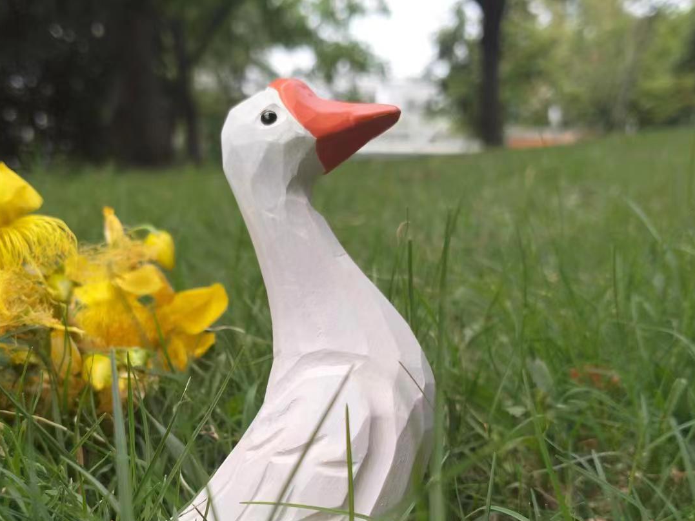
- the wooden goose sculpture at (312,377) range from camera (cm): 20.0
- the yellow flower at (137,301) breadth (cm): 3.8
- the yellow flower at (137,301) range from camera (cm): 25.2
